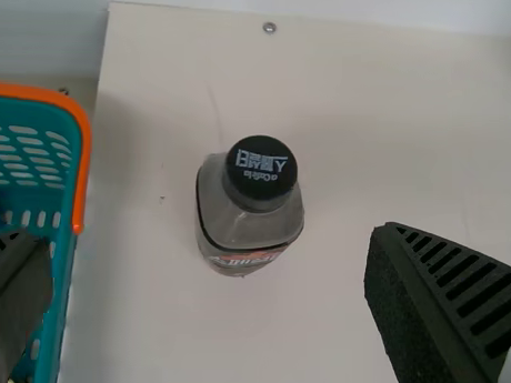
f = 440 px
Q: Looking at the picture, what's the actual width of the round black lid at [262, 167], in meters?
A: 0.04 meters
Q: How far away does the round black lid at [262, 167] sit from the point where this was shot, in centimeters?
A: 23 centimeters
